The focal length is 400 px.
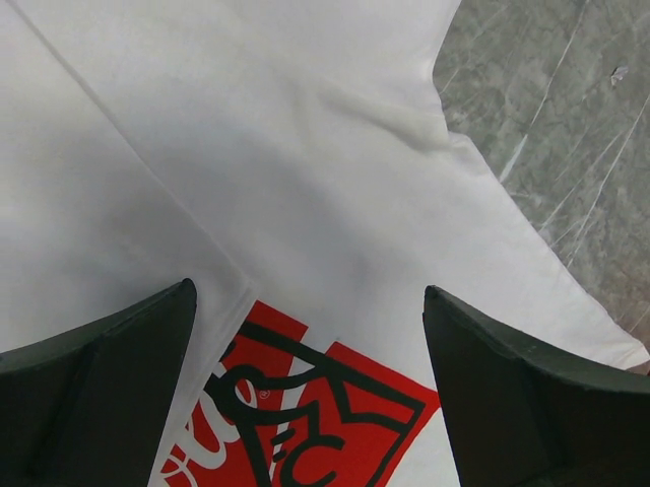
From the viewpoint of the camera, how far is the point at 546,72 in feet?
0.726

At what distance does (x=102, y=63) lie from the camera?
0.416 feet

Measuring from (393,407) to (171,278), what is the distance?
0.156 metres

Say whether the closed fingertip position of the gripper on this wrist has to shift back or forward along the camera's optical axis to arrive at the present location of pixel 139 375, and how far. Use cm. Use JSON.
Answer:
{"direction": "back", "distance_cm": 4.3}

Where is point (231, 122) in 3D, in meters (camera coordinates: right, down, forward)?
(-0.035, -0.047, 0.151)

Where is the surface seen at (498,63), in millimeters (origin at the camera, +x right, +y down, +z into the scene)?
(90, -94, 203)

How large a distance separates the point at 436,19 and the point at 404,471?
26.6 cm

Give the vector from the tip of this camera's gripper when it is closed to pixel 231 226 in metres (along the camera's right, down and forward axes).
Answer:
(-0.032, -0.026, 0.013)

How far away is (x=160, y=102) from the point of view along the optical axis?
138 mm

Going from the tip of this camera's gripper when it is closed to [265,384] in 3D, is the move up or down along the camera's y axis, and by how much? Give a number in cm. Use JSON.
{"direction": "down", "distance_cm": 4.9}

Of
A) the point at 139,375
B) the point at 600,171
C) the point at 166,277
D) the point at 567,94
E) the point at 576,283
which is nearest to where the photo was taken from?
the point at 139,375

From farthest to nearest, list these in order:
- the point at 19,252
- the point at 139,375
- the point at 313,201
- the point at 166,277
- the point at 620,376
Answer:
the point at 313,201
the point at 166,277
the point at 19,252
the point at 139,375
the point at 620,376

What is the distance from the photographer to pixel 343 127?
0.173 m

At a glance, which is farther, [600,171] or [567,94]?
[600,171]

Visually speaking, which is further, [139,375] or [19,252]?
[19,252]

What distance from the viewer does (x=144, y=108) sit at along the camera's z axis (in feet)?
0.446

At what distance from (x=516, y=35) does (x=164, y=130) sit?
0.182 metres

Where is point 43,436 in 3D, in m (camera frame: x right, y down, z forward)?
(-0.050, 0.034, 0.071)

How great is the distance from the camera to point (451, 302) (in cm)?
12.1

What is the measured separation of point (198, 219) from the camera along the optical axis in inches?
6.11

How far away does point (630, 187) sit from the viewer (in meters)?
0.297

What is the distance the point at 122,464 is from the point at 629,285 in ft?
1.306

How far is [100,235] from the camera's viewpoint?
14.1 cm

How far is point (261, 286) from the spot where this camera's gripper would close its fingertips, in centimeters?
3.4

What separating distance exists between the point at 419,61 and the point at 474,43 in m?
0.035

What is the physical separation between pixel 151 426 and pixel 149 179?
83 mm

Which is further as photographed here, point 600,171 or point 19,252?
point 600,171
